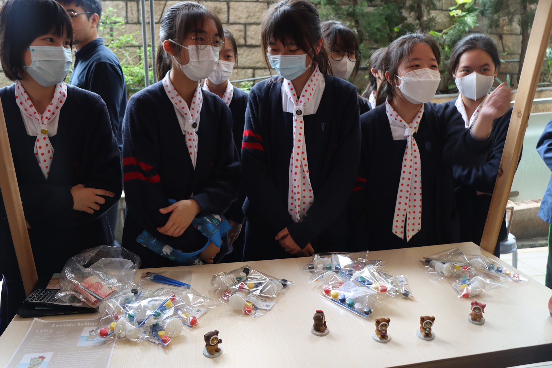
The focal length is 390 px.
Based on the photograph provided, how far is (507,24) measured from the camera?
1.58m

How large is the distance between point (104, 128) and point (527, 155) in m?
3.72

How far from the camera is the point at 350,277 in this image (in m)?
1.29

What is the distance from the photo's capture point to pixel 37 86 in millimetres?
1428

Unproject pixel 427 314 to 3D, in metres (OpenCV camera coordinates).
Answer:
(0.43, 0.37, 1.11)

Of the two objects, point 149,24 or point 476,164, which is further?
point 149,24

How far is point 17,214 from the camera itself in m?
1.23

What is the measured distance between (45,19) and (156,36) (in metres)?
3.13

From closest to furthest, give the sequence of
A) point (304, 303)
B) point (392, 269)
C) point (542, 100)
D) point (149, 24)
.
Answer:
point (304, 303), point (392, 269), point (542, 100), point (149, 24)

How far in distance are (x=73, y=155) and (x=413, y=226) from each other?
1379 mm

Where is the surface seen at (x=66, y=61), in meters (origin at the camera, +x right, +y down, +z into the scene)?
(-0.76, -0.44, 1.41)

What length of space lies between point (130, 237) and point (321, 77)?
102 cm

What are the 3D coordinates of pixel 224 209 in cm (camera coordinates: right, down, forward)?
(-20, 10, 151)

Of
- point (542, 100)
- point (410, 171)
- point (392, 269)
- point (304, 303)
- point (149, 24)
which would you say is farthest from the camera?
point (149, 24)

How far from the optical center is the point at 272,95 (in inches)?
65.0

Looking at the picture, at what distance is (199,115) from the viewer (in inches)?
60.5

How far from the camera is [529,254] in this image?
137 inches

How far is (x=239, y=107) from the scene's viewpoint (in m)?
2.16

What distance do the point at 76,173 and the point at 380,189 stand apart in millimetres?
1225

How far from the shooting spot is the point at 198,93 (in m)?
1.55

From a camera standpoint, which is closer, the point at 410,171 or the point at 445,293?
the point at 445,293

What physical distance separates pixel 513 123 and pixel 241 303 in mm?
1190

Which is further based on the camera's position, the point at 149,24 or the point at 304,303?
the point at 149,24
